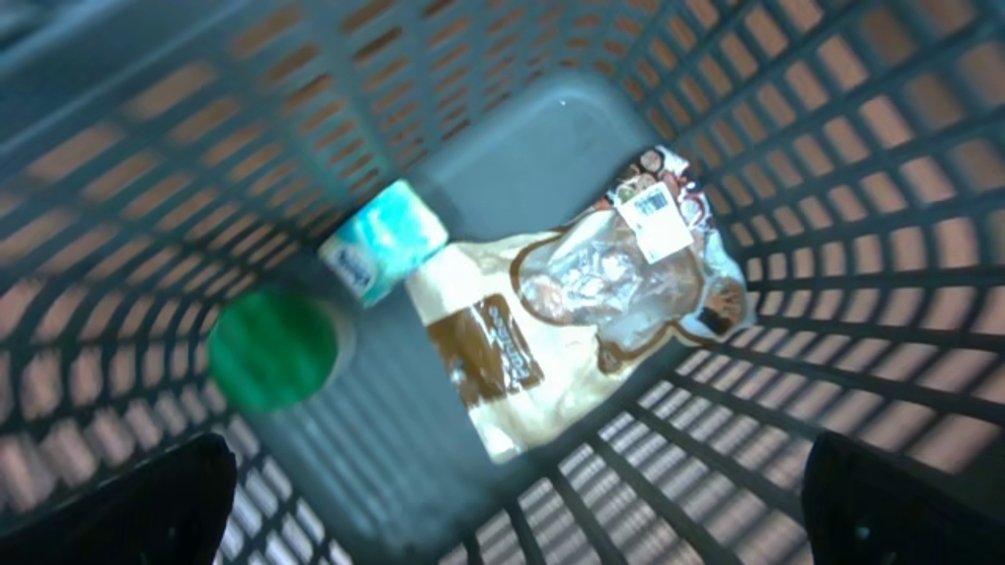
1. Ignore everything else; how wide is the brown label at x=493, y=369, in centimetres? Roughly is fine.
6 cm
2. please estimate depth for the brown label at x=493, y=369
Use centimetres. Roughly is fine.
36 cm
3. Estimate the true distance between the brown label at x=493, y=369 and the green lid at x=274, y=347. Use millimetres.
145 mm
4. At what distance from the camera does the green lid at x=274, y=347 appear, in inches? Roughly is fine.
11 in
